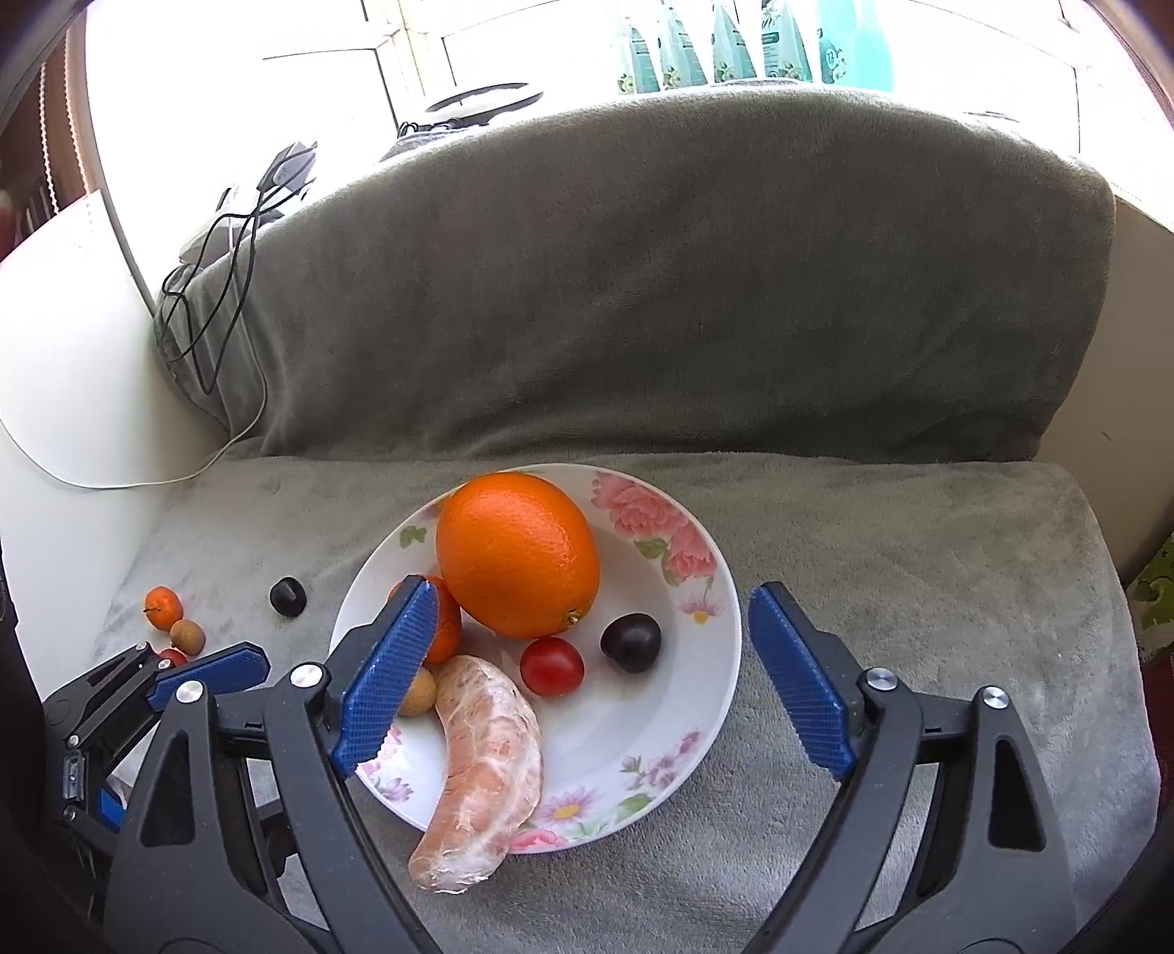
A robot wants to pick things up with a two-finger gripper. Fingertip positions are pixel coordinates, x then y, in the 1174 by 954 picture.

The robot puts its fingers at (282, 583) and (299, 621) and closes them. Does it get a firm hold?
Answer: Yes

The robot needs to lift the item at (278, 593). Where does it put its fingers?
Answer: [[254, 624], [329, 572]]

